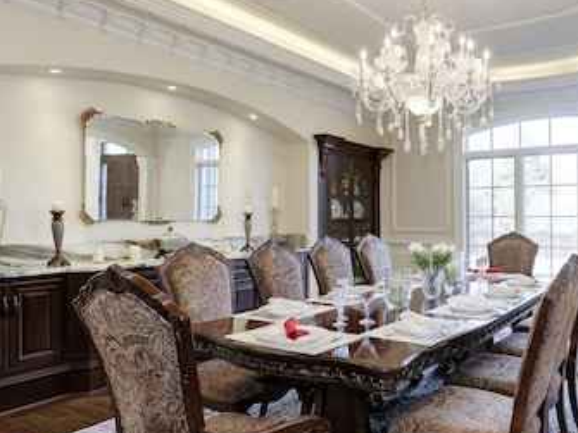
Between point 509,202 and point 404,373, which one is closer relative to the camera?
point 404,373

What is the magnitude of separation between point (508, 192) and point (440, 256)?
4059mm

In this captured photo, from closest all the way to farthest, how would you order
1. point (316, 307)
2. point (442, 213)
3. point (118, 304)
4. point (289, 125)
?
1. point (118, 304)
2. point (316, 307)
3. point (289, 125)
4. point (442, 213)

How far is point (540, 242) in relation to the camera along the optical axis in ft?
20.0

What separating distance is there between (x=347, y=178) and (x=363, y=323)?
434 cm

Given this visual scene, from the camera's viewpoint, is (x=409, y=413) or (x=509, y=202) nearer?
(x=409, y=413)

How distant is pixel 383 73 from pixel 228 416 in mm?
2424

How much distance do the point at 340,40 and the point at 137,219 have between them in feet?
8.05

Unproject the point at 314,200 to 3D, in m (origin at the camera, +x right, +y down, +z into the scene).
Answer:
(0.32, -0.18, 6.03)

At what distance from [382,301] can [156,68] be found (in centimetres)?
275

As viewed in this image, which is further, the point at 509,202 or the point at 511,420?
the point at 509,202

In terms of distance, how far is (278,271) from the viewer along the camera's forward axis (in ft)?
11.5

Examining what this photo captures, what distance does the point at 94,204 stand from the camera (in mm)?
4549

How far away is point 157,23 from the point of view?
4.28m

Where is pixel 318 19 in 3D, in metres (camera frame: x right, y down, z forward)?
(0.27, -1.68, 4.57)

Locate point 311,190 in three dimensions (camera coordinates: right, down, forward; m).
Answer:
(0.28, -0.29, 6.02)

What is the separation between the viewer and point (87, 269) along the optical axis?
13.2 ft

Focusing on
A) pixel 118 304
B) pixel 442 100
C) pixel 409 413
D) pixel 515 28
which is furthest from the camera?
pixel 515 28

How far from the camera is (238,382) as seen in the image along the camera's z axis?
8.53ft

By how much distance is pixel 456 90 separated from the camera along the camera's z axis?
344cm

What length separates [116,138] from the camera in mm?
4691

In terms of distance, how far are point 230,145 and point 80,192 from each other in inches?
63.5

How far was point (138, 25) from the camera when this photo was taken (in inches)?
169
